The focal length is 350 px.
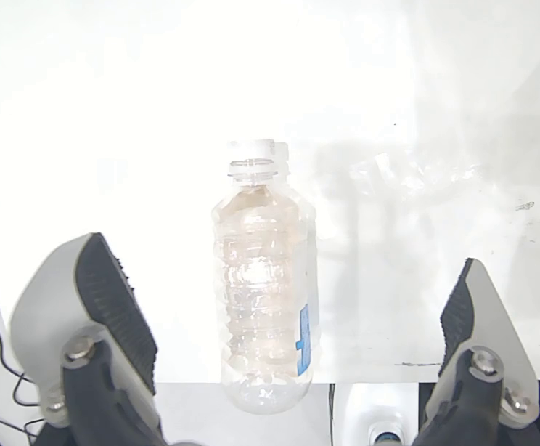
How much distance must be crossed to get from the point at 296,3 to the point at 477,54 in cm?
12.4

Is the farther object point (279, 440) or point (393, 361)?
point (279, 440)

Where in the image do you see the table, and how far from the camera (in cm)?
(128, 39), 24.8 cm

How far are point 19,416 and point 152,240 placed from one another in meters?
1.25

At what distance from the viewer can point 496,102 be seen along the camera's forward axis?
0.746 feet

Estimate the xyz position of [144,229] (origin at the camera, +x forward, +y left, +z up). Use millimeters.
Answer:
(273, 97, -6)

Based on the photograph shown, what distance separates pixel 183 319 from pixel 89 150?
14.9 centimetres

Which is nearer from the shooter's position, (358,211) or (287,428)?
(358,211)

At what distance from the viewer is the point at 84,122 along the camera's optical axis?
0.26m

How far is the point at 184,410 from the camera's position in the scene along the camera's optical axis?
1038mm

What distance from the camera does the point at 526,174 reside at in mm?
234

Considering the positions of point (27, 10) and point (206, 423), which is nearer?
point (27, 10)

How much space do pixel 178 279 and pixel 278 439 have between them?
0.97 metres

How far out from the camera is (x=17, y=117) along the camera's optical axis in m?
0.27

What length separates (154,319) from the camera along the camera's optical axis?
289mm

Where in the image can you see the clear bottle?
[263,295]

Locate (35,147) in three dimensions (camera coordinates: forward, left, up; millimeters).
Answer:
(270, 178, 57)

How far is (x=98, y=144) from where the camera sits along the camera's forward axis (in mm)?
264

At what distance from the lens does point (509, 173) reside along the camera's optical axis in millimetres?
235
